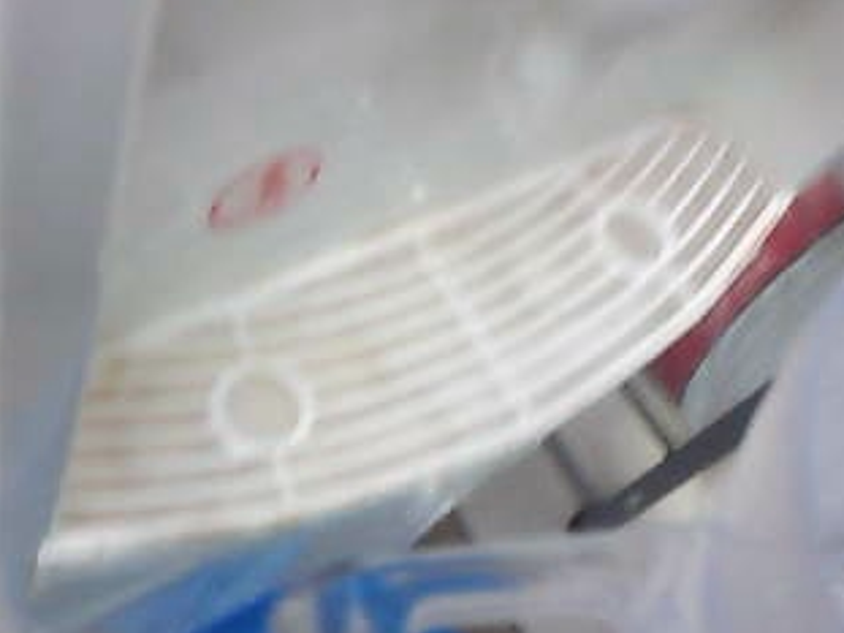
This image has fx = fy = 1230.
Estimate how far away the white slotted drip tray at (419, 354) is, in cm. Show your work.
Physical span ~ 6.3 cm
Edges: (361, 246), (452, 473)
Apparent span = sqrt((452 - 361)**2 + (473 - 246)**2) = 245 px
Distance = focal length * physical span / apparent span = 1230 * 6.3 / 245 = 31.6 cm
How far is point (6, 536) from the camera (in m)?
0.239
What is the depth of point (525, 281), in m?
0.332
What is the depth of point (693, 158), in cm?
36.2
